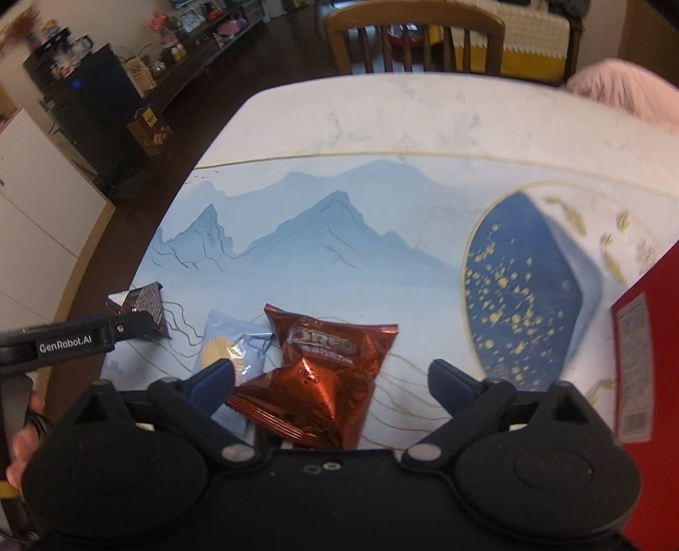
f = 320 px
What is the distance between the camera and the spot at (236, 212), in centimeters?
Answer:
29.1
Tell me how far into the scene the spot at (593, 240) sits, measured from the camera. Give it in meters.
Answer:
0.204
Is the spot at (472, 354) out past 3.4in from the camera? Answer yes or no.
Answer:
yes
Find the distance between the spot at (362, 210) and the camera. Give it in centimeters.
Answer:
26.2
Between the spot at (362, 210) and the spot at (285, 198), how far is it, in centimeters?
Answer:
7.5
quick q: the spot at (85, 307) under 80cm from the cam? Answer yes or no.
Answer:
no
